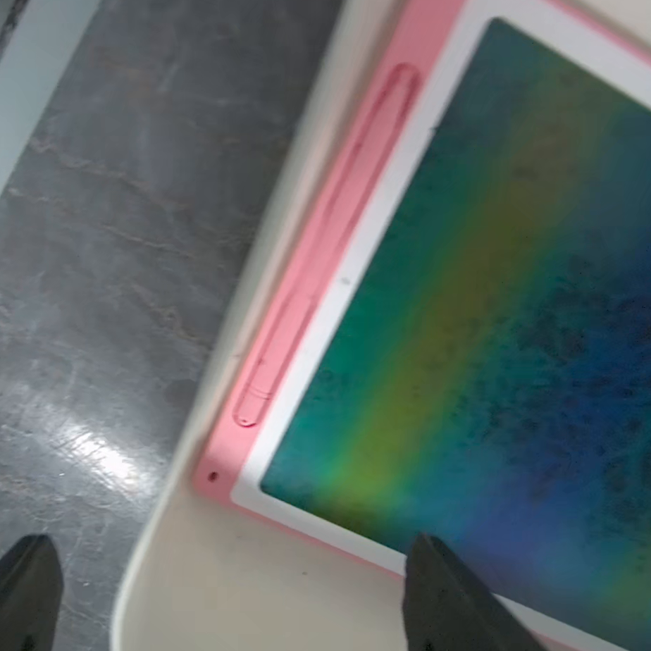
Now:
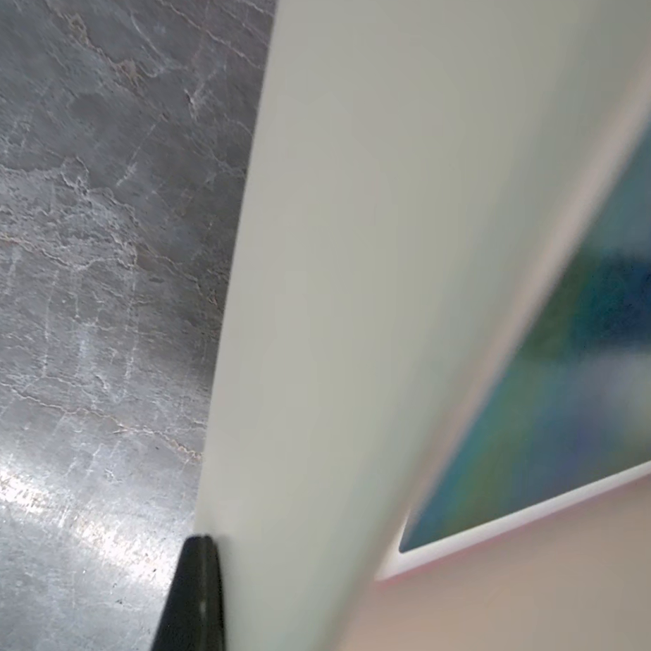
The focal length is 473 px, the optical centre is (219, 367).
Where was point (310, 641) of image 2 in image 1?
moved
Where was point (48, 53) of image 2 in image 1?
[127, 311]
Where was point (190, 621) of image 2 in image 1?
on the gripper
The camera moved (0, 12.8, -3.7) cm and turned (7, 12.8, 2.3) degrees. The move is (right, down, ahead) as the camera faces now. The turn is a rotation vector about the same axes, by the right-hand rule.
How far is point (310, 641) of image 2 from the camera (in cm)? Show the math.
In image 1: it moved, so can't triangulate
Depth by eye ≈ 5.9 cm
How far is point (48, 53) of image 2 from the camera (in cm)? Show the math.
In image 1: (127, 311)
Lens distortion: small, but non-square pixels can throw off triangulation
Depth by eye ≈ 20.1 cm
